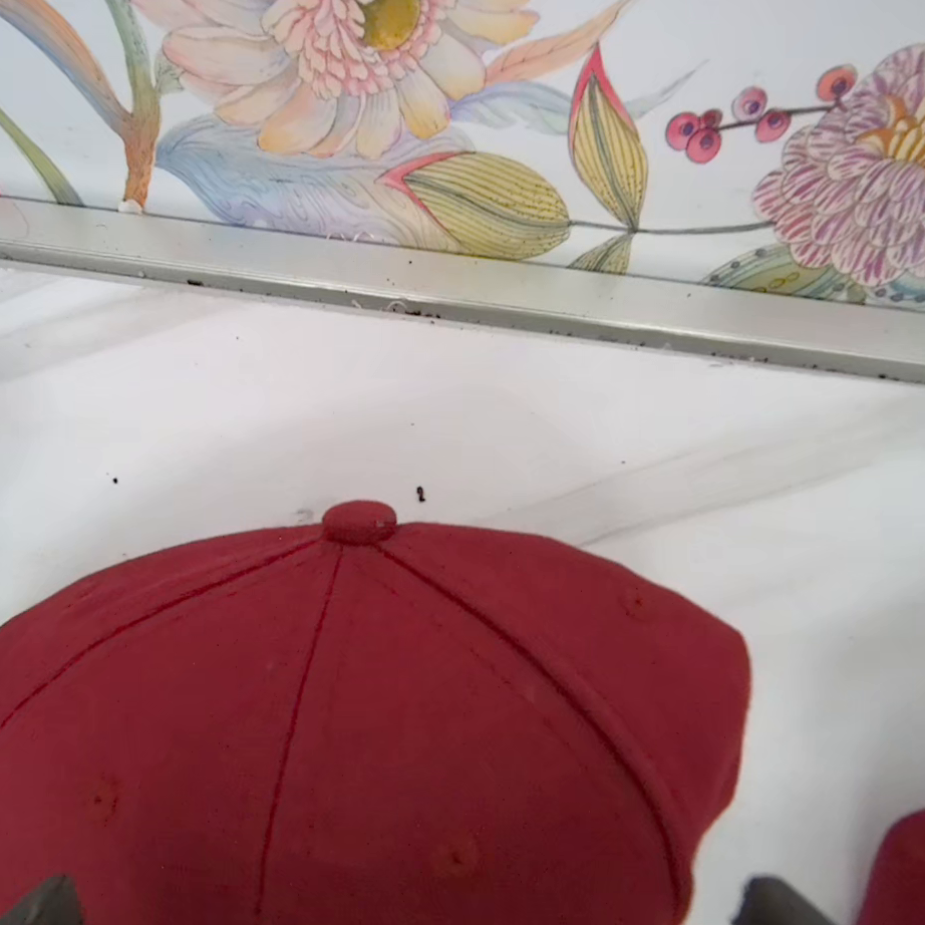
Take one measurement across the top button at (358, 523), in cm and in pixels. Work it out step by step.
Physical span ~ 1.5 cm
Edge pixels: (322, 523), (396, 523)
Apparent span = 396 - 322 = 74 px
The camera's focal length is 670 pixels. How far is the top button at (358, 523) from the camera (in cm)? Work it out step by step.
Distance from the camera = focal length * physical span / apparent span = 670 * 1.5 / 74 = 13.6 cm
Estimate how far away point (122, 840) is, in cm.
10.8
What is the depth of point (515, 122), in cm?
22.7
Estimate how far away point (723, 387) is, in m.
0.234
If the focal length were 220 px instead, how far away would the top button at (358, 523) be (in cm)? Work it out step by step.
Distance from the camera = focal length * physical span / apparent span = 220 * 1.5 / 74 = 4.5 cm
